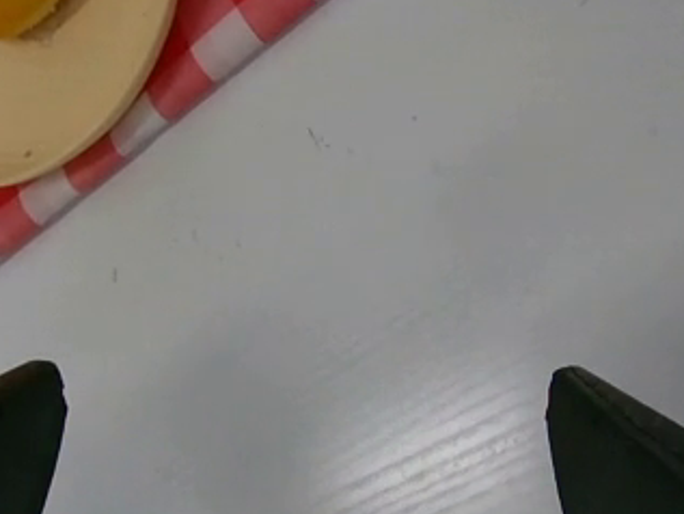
(1) How far from the spot at (x=234, y=487) is the spot at (x=339, y=195) in metres? No need to be exact.
Solution: 0.13
(2) the depth at the spot at (x=212, y=234) in metres? No need to be exact.
Solution: 0.38
(3) Compute the depth of the spot at (x=63, y=374) in camera coordinates. Report lengths in metres. No need to be exact.
Solution: 0.40
(4) So how far away from us is the spot at (x=87, y=480) in this picture in metres? No need to be exact.
Solution: 0.39
